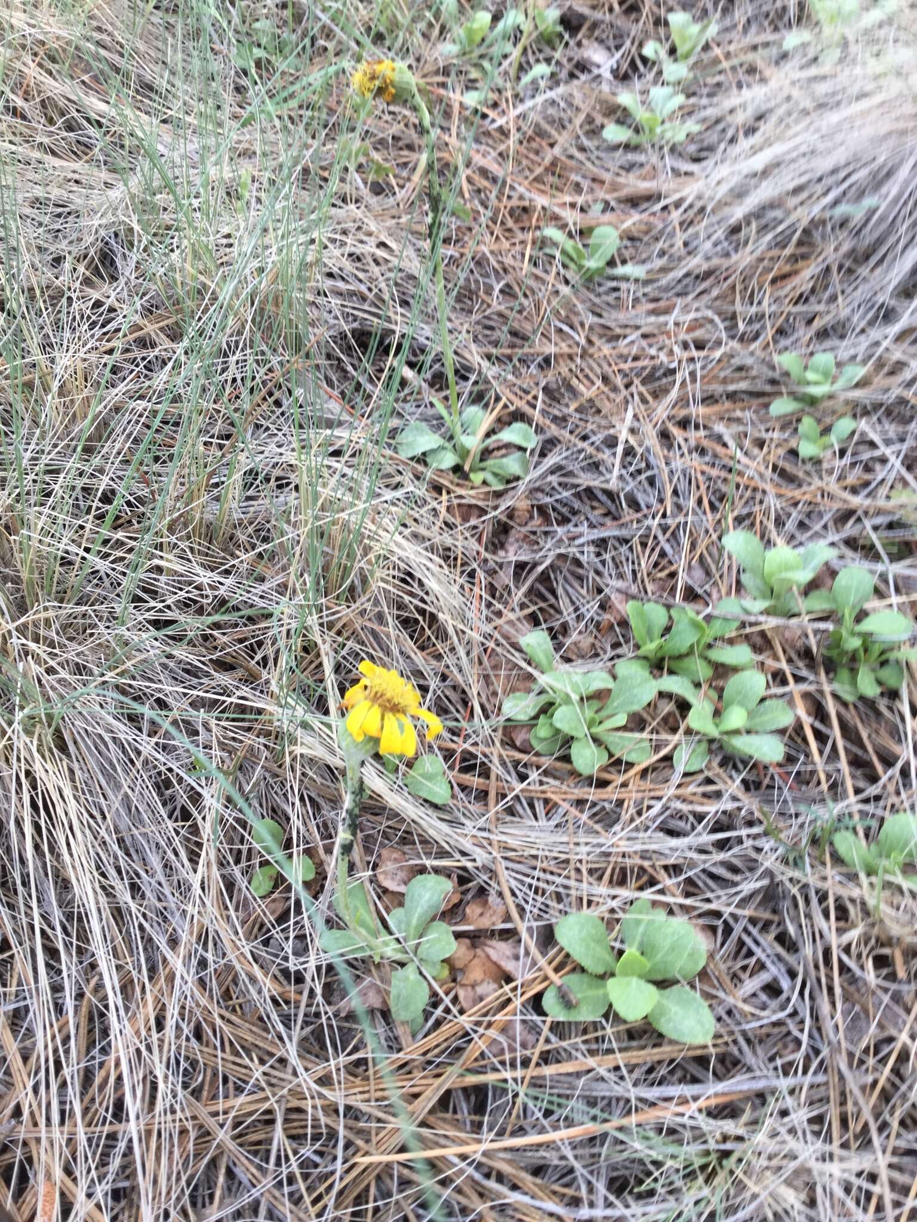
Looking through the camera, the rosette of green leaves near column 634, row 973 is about 41.0 centimetres away.
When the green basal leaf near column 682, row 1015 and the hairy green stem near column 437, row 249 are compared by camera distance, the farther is the hairy green stem.
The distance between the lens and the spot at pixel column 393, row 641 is 49.8 centimetres.
